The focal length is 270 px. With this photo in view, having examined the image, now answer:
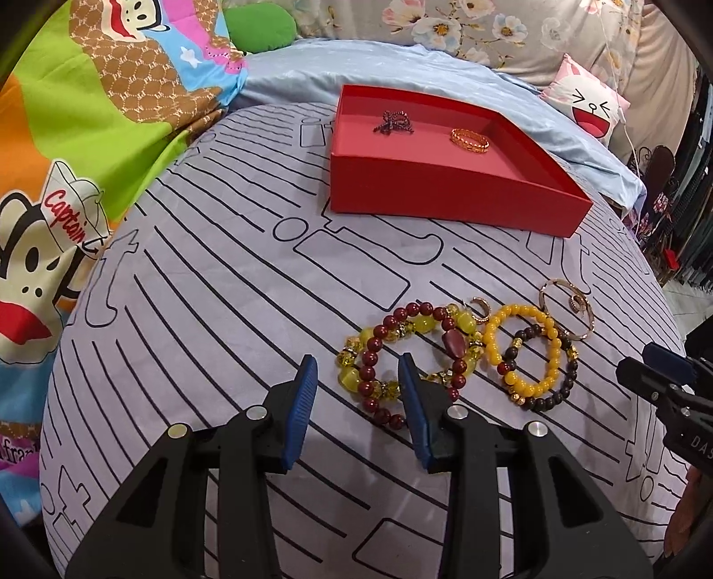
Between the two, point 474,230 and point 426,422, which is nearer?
point 426,422

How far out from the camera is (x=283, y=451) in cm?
6.4

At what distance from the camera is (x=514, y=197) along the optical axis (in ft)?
0.594

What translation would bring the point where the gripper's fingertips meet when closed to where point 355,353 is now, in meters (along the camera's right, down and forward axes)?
(-0.001, -0.002, 0.006)

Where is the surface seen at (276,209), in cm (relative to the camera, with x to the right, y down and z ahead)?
(-6.3, -6.2, 20.1)

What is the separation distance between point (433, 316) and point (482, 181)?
0.107m

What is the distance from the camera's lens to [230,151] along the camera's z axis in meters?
0.257

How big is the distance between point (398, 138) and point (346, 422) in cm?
30.8

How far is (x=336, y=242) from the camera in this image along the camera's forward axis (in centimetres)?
18.5

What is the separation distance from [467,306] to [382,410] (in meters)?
0.087

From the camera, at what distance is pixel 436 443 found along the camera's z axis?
67mm

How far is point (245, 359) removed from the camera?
0.133 metres

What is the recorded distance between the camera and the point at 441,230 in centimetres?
20.0

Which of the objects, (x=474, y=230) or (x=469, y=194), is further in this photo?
(x=474, y=230)

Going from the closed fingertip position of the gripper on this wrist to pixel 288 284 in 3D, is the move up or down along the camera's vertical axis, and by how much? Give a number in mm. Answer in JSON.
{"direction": "up", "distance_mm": 37}

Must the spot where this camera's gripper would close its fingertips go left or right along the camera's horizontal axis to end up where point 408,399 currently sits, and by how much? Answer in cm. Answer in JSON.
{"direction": "right", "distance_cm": 2.0}

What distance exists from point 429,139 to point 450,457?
0.347 metres

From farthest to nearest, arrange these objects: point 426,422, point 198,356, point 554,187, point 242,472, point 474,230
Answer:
point 554,187, point 474,230, point 198,356, point 426,422, point 242,472

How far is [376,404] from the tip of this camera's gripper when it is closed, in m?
0.024

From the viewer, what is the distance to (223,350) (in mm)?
134

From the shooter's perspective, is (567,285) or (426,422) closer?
(426,422)

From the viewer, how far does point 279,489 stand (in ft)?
0.318

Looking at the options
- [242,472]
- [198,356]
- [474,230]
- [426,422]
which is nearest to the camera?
[242,472]

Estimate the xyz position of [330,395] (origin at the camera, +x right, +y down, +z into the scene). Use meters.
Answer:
(-0.013, 0.052, 0.127)

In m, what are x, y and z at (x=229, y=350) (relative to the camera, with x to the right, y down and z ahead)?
(-0.069, 0.033, 0.134)

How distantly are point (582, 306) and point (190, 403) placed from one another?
284 mm

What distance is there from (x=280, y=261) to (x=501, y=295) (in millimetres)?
150
